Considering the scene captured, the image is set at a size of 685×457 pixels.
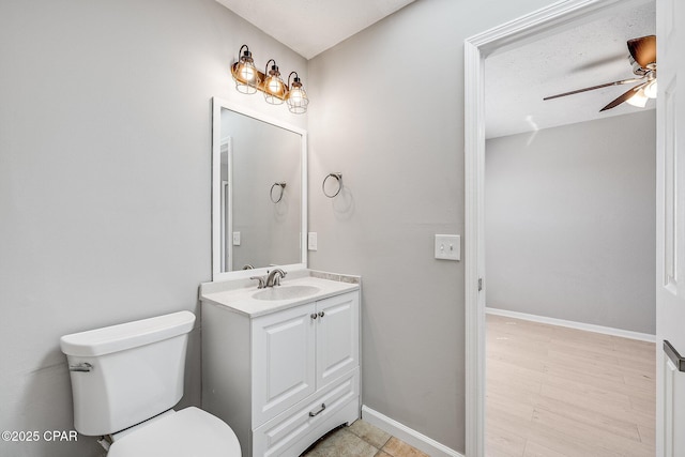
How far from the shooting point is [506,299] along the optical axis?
12.8ft

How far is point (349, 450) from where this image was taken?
1.52m

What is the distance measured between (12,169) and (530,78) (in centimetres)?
329

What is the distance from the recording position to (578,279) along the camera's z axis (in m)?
3.37

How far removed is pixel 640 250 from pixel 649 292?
444 mm

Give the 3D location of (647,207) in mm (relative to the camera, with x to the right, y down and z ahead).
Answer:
(3221, -226, 3021)

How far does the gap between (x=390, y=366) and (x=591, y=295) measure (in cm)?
306

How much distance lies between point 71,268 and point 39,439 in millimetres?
632

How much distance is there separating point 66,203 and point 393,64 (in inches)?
67.6

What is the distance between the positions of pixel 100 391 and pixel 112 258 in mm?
513

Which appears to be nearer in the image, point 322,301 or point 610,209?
point 322,301

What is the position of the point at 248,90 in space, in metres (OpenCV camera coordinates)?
(-0.57, -0.83, 1.72)

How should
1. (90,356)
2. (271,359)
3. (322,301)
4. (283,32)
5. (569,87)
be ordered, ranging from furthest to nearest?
1. (569,87)
2. (283,32)
3. (322,301)
4. (271,359)
5. (90,356)

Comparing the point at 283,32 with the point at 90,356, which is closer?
the point at 90,356

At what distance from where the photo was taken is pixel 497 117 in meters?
3.27

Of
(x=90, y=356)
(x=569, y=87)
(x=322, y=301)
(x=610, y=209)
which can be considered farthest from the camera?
(x=610, y=209)

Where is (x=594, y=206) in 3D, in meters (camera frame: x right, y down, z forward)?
(2.88, -0.26, 3.26)

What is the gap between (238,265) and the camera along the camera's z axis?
170cm

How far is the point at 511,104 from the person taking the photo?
294cm

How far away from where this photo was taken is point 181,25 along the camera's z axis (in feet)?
4.76

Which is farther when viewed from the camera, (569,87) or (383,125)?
(569,87)

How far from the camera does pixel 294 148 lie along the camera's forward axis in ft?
6.68

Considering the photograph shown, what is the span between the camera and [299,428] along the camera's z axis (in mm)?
1429
